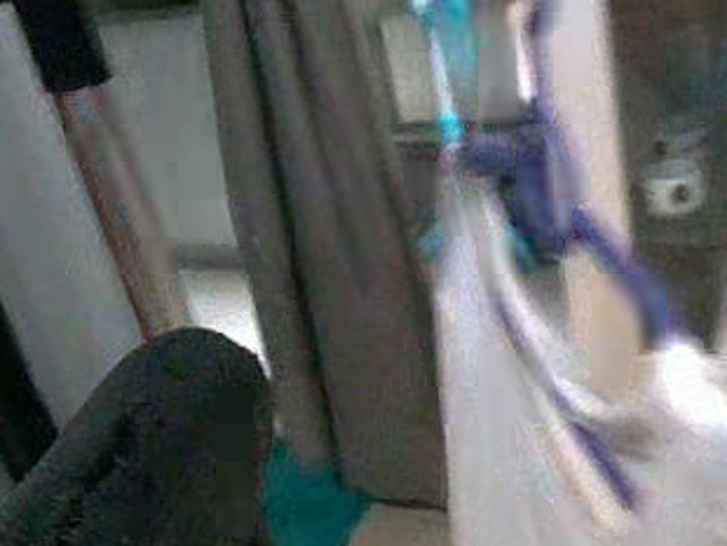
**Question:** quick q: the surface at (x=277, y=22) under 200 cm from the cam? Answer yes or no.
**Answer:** Yes

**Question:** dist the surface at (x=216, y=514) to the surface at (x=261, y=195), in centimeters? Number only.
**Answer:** 113.6

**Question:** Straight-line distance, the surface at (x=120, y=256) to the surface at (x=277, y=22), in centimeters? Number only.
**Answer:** 75.4

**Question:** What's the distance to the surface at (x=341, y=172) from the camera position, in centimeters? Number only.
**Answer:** 113.4

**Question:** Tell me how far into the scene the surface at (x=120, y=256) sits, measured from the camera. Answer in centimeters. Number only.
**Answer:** 38.7

